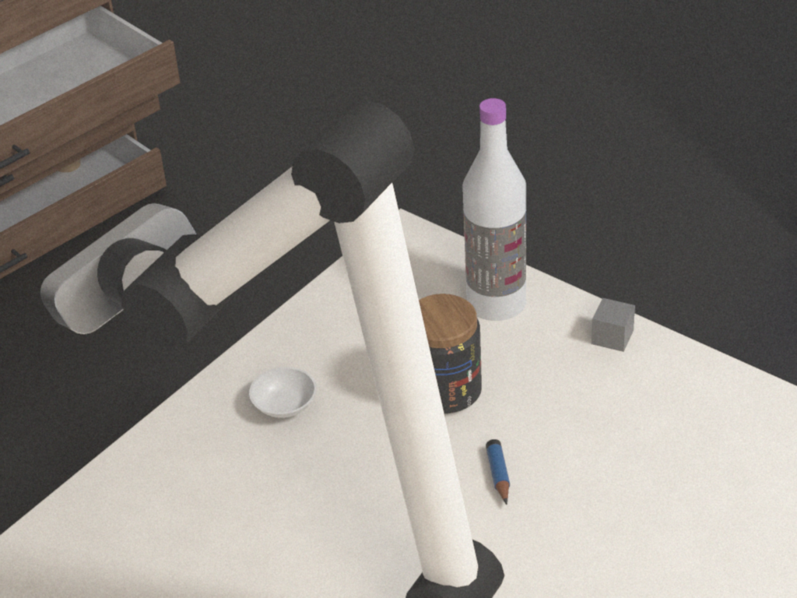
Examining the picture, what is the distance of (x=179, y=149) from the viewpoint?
3.492 metres

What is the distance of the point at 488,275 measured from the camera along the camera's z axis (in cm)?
208.3

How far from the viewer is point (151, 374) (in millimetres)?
2980

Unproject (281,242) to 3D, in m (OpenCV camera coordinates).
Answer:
(-0.098, -0.047, 1.408)

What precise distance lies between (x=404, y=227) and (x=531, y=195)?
106.7 cm

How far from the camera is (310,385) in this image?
2034 mm

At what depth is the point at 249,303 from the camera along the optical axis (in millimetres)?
3111

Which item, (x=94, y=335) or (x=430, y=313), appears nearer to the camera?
(x=430, y=313)

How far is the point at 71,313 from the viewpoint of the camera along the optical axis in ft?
5.123

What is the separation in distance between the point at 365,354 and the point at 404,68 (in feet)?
5.521

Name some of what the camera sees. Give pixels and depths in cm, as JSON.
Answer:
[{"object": "jar", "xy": [454, 349], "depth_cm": 194.1}, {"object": "marker", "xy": [498, 468], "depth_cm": 191.4}]

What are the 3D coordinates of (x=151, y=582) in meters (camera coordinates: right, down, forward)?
(-0.269, 0.309, 1.837)

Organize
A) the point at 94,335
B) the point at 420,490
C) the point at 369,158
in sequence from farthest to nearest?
the point at 94,335
the point at 420,490
the point at 369,158

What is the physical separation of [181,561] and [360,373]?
0.348m

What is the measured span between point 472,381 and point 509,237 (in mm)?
188

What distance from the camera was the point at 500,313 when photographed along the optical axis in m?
2.122

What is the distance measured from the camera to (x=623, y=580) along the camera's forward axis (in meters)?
1.806

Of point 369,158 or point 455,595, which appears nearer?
point 369,158
